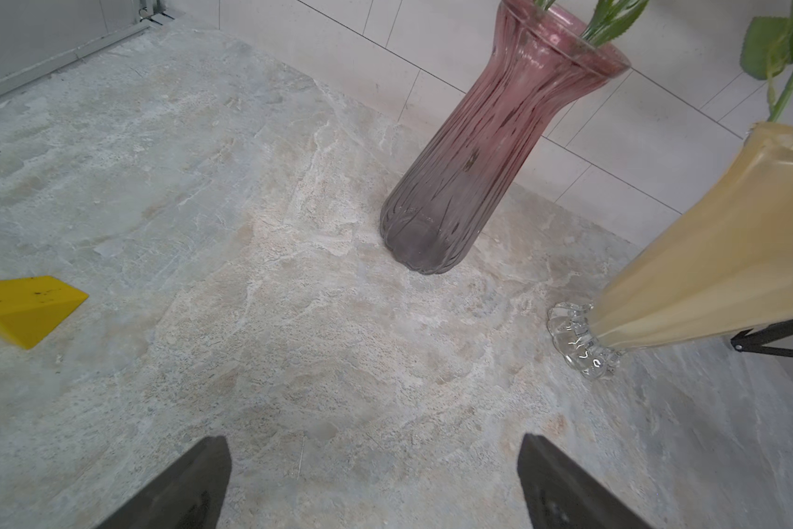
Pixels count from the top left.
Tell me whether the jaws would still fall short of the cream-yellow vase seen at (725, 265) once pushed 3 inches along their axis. Yep.
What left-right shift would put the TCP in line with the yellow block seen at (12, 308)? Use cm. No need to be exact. 19 centimetres to the left.
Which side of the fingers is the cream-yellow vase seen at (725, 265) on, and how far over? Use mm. 257 millimetres to the right.
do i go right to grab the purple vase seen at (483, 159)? Yep.
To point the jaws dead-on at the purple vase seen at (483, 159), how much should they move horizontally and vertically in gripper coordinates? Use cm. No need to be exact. 9 centimetres to the right, then 5 centimetres up.
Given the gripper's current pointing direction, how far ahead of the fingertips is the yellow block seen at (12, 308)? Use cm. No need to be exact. 8 centimetres.
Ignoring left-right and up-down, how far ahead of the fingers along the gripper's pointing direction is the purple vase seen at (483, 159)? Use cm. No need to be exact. 20 centimetres.
